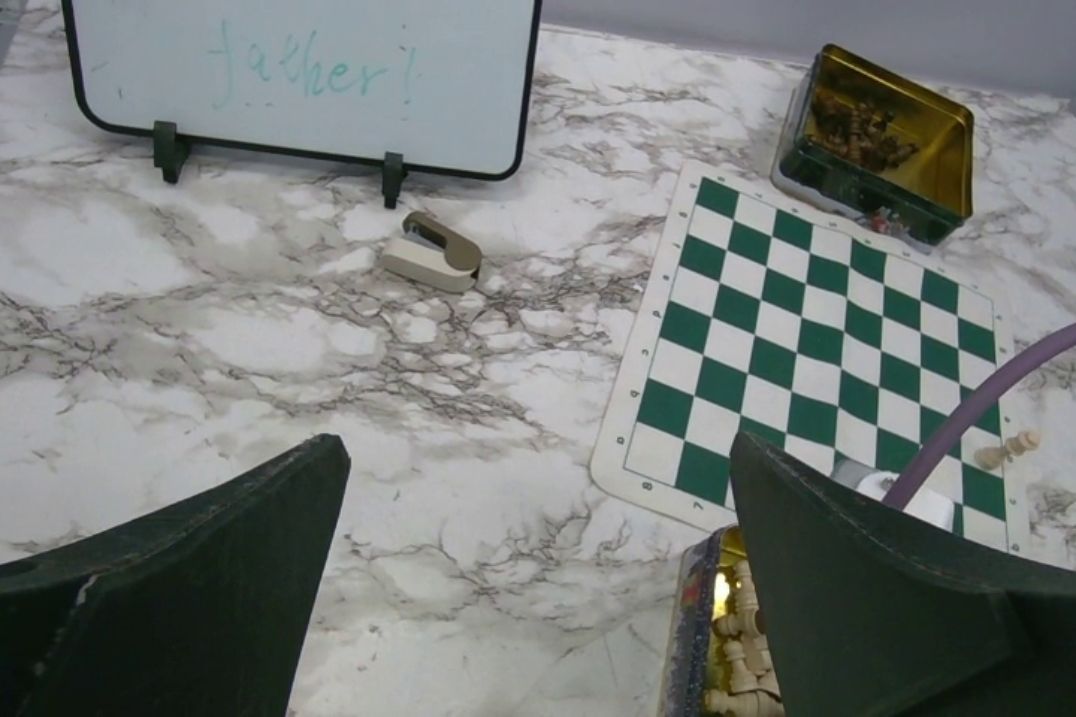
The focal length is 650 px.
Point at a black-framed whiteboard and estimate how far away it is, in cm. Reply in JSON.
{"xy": [302, 76], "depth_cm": 43.9}
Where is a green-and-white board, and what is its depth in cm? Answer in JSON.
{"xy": [812, 330], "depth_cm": 52.6}
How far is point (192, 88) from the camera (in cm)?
43.1
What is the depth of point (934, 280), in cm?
59.1
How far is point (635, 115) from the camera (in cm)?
60.1
